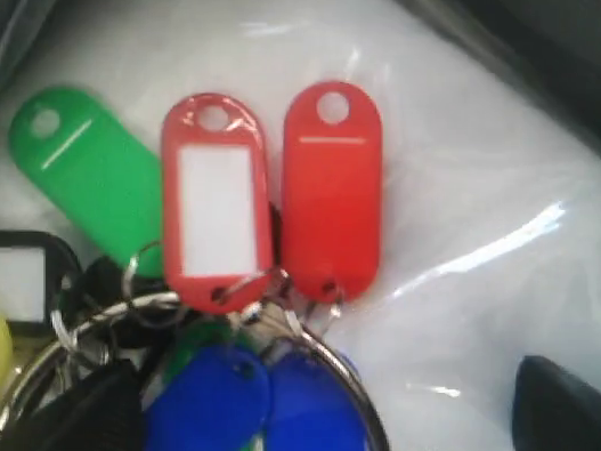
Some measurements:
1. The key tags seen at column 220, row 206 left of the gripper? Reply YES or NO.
YES
